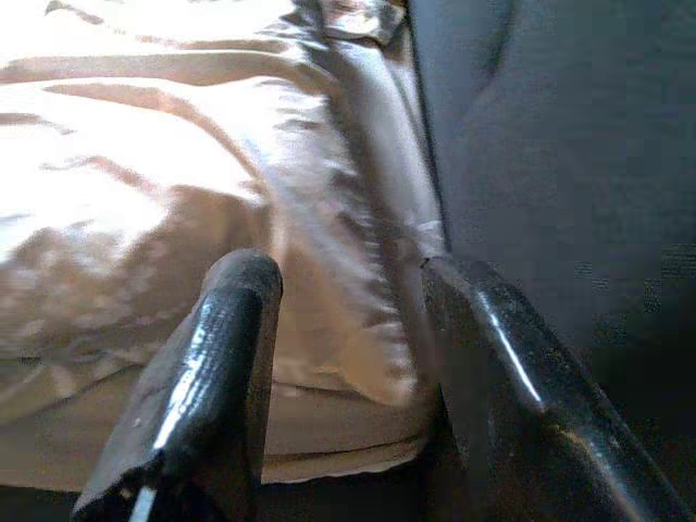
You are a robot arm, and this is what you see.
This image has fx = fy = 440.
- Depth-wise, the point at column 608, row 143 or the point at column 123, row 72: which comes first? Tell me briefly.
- Closer: the point at column 608, row 143
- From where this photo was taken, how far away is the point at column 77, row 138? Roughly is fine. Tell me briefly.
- 37 cm from the camera.
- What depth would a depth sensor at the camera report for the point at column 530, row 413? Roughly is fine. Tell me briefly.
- About 6 cm.
